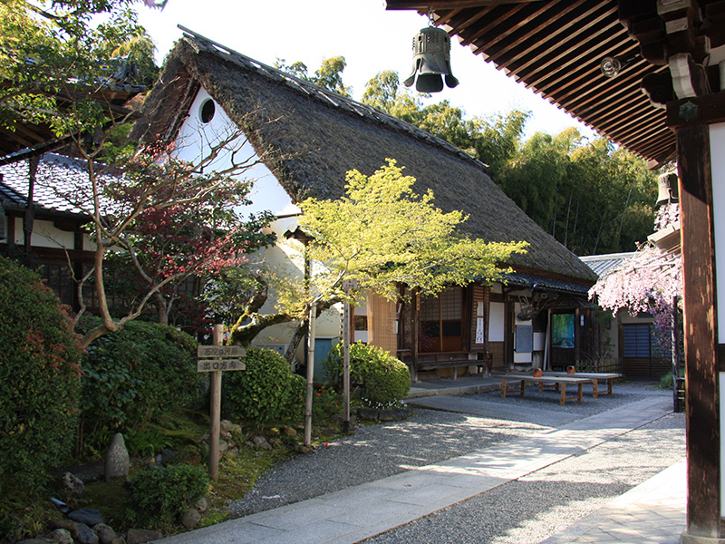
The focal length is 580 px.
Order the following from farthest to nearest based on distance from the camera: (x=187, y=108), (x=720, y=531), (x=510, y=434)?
(x=187, y=108) > (x=510, y=434) > (x=720, y=531)

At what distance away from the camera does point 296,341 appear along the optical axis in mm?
8642

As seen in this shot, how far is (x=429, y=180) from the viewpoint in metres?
14.7

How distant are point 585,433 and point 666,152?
4.03 meters

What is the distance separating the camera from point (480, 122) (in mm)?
25370

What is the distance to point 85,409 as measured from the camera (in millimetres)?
4730

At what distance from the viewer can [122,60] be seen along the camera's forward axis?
248 inches

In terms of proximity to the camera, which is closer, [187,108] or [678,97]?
[678,97]

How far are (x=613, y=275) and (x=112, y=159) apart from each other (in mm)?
8658

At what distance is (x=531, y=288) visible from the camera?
14.1 meters

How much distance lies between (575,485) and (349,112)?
11.5m

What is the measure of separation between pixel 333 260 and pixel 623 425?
513 centimetres

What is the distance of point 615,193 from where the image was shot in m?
26.1

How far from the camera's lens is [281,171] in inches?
399

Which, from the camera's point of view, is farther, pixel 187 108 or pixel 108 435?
pixel 187 108

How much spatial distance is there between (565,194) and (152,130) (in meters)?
18.9

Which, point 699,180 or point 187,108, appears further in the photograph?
point 187,108

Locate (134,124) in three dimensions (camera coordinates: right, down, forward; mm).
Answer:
(-5251, -3392, 13318)

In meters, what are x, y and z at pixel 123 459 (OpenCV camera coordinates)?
(-2.04, 1.59, 4.93)

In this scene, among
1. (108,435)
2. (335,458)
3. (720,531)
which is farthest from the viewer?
(335,458)

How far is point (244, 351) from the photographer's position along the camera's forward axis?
18.7 feet

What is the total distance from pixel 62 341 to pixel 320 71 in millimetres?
25562

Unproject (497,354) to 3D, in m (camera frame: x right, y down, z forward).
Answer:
(3.53, 2.14, 15.32)
